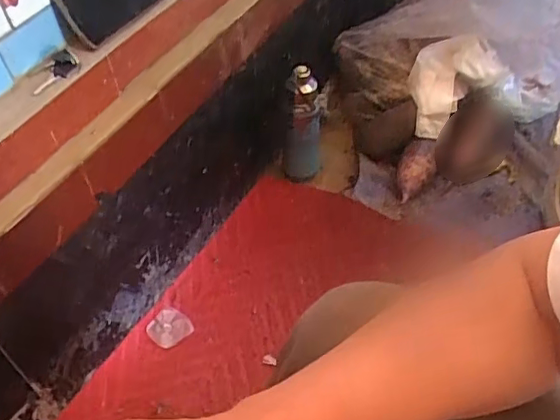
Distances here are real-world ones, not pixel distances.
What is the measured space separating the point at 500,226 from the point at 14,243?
783mm

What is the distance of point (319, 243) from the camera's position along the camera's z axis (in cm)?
105.0

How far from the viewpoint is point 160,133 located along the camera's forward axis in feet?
2.735

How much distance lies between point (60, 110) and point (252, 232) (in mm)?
469

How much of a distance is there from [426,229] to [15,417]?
2.313 feet

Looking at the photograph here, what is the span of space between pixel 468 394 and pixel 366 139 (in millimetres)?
866

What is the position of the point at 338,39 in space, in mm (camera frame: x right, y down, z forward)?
(115, -336, 1164)

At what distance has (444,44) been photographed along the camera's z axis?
1.065 m

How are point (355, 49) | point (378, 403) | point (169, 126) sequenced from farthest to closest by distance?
point (355, 49) > point (169, 126) > point (378, 403)

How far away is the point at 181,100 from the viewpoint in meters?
0.798

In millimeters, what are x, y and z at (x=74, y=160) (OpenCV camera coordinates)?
(-225, -54, 648)

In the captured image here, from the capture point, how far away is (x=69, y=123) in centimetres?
66.6

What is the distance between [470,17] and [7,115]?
807 mm

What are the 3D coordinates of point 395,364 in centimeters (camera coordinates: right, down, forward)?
(6.5, 8.7, 33.3)

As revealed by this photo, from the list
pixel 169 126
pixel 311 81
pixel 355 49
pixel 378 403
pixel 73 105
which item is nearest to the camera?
pixel 378 403

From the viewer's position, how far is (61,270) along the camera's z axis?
2.513 ft

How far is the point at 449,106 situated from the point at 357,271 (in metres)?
0.354

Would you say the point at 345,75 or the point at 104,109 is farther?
the point at 345,75

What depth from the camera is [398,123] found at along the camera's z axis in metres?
1.170

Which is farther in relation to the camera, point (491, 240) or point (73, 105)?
point (491, 240)

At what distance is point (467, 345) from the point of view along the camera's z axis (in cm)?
34.5

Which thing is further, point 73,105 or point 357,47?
point 357,47

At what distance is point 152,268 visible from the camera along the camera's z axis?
938mm
